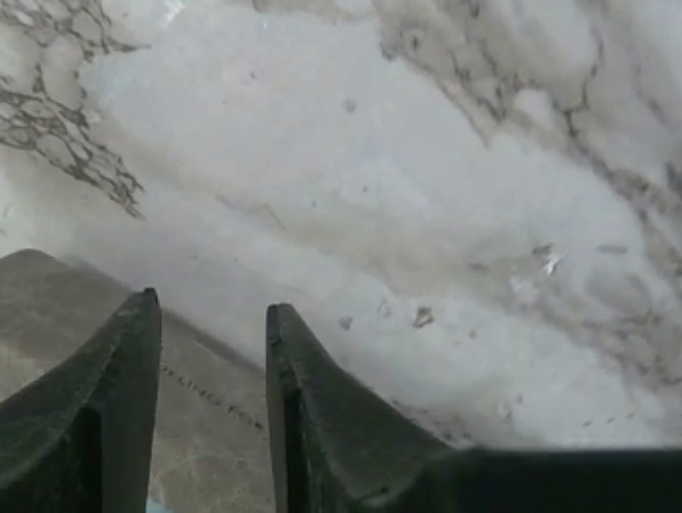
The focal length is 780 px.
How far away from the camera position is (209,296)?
10.51 inches

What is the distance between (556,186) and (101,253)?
0.511 feet

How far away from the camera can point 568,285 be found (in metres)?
0.267

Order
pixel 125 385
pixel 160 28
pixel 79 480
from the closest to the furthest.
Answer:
pixel 79 480 → pixel 125 385 → pixel 160 28

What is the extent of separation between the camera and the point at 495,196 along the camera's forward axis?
26.3cm

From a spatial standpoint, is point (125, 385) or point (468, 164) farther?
point (468, 164)

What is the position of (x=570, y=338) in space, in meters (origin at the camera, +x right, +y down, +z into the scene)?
(0.075, 0.027, 0.269)

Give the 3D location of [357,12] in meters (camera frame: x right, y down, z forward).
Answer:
(0.005, -0.081, 0.255)

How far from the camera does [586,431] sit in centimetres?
27.3

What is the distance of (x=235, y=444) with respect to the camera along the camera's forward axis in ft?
0.620

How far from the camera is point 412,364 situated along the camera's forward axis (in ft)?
0.887

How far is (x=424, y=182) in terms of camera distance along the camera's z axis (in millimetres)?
263

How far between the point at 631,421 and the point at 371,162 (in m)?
0.122

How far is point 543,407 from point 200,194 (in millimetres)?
136

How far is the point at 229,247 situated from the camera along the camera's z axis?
0.869ft

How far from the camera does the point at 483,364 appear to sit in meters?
0.270

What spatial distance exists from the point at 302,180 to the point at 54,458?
0.638 feet

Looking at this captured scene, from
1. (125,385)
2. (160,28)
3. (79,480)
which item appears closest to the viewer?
(79,480)

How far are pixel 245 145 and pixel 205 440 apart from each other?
0.111 m

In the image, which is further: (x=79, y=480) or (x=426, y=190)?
(x=426, y=190)

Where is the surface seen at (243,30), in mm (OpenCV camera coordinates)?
(-33, -76, 256)

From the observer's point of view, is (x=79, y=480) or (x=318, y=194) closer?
(x=79, y=480)

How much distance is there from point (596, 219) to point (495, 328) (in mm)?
48
